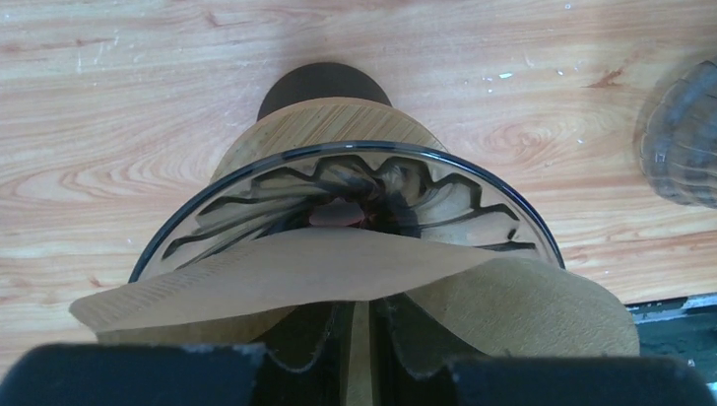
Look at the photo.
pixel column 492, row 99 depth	29 centimeters.
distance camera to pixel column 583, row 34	27 centimeters.
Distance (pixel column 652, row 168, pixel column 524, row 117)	10 centimeters.
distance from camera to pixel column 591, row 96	29 centimeters.
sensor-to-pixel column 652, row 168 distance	30 centimeters.
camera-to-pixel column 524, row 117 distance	29 centimeters.
